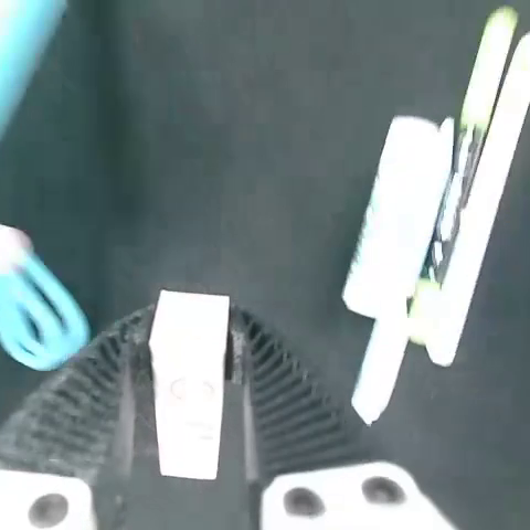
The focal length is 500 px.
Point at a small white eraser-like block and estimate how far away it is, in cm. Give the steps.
Pixel: (190, 398)
Endpoints: (154, 383), (223, 387)
Size in pixels = √((223 − 154)² + (387 − 383)²) = 69 px
True size ≈ 1.8 cm
Distance from the camera = focal length × true size ÷ size in pixels = 500 × 1.8 ÷ 69 = 13.0 cm
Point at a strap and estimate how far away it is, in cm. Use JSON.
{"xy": [32, 315], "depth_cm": 22.0}
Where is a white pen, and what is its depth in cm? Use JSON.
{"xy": [486, 188], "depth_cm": 22.6}
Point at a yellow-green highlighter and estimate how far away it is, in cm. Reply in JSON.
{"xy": [469, 123], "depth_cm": 22.5}
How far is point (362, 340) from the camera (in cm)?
23.7
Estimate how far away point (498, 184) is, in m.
0.23
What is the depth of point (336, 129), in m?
0.23
